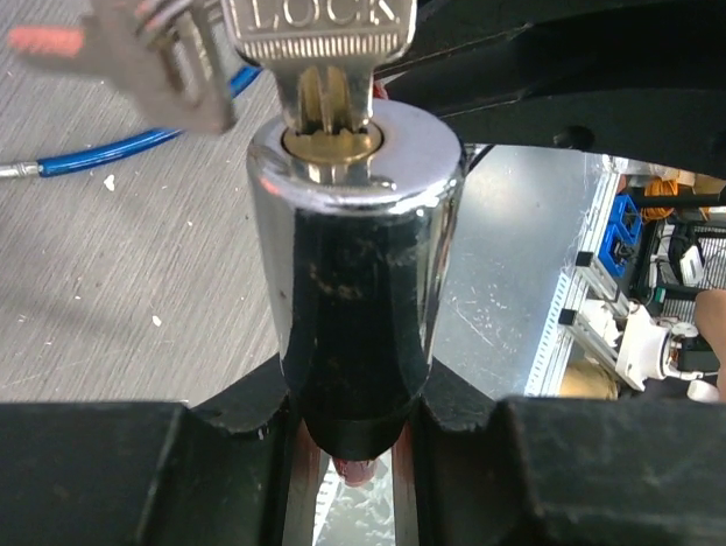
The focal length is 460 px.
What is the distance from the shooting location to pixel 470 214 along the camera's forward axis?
603 mm

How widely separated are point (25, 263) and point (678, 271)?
4020 mm

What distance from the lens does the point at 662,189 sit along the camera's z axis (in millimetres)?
3226

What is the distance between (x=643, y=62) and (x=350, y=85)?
81mm

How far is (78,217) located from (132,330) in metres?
0.089

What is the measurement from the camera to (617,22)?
100 mm

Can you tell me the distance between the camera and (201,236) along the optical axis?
0.368m

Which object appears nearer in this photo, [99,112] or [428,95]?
[428,95]

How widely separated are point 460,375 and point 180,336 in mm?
389

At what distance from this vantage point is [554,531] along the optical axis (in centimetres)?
3.0

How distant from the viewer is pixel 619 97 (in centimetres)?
10.0

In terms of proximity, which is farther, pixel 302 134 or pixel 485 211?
pixel 485 211

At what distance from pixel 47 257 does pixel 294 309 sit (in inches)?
12.01

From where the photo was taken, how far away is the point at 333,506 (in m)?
0.488

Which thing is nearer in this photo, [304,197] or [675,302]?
[304,197]

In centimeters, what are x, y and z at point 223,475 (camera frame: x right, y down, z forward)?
(-1.2, 1.7, 3.8)

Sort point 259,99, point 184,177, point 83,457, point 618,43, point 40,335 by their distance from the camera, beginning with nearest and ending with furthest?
point 83,457 → point 618,43 → point 40,335 → point 184,177 → point 259,99

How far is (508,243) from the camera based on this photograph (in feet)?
2.203

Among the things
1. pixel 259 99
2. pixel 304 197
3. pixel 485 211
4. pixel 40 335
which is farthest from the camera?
pixel 485 211

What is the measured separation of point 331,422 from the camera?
8.2cm

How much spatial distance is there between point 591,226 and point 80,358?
0.851 m

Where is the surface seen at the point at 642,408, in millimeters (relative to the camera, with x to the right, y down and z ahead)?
(22, 11, 36)

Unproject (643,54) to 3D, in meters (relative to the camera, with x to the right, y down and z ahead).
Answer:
(0.063, -0.049, 0.102)
